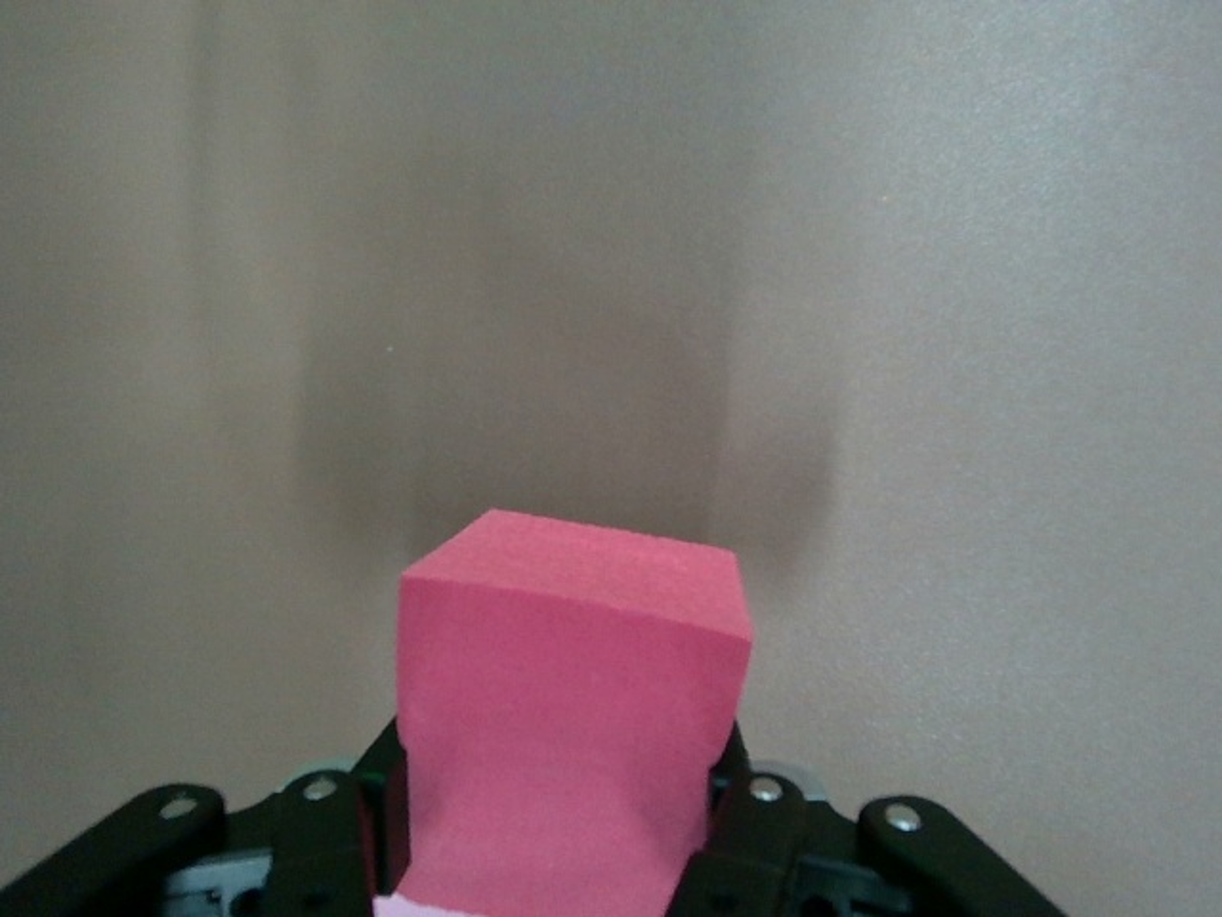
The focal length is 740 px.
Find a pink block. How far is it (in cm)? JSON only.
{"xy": [575, 654], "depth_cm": 11.9}
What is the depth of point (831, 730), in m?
0.193
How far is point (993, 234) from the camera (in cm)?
17.8
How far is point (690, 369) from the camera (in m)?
0.196
